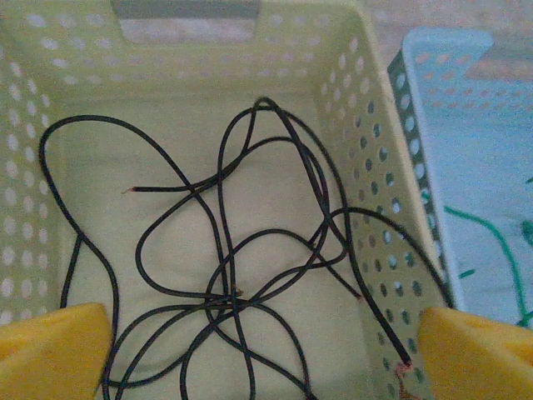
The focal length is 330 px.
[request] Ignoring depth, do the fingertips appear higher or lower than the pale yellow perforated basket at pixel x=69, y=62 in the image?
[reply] Lower
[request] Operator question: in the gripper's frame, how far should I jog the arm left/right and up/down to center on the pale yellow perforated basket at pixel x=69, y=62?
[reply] Left 12.0cm, up 6.2cm
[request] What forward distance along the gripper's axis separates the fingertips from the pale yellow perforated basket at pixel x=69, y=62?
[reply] Roughly 14.8cm
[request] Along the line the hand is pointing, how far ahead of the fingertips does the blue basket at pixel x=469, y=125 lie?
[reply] Roughly 21.3cm
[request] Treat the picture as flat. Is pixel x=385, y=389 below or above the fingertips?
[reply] Below
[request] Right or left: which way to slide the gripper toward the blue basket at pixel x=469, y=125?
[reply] Right
